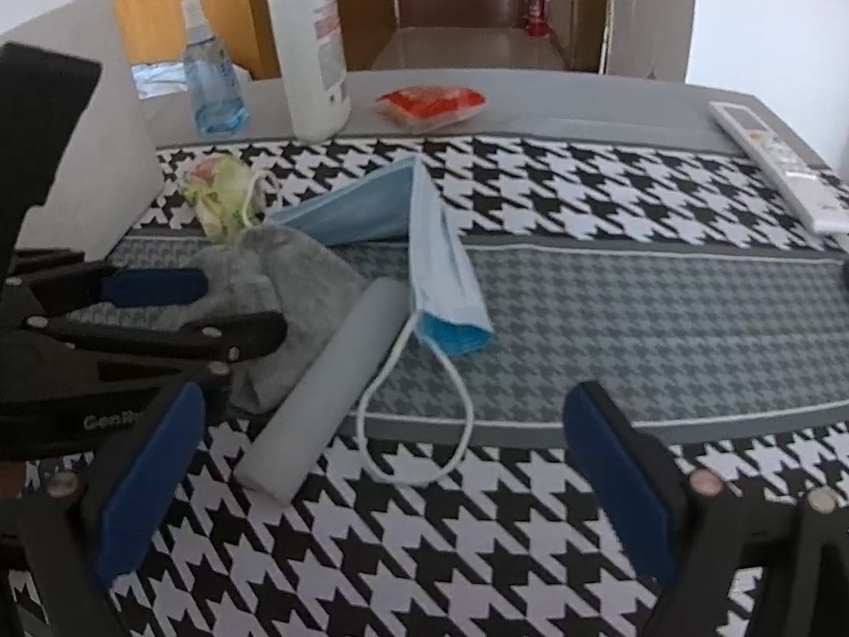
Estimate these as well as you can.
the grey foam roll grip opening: 0.9 inches
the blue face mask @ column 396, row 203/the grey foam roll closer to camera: The grey foam roll
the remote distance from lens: 11.3 inches
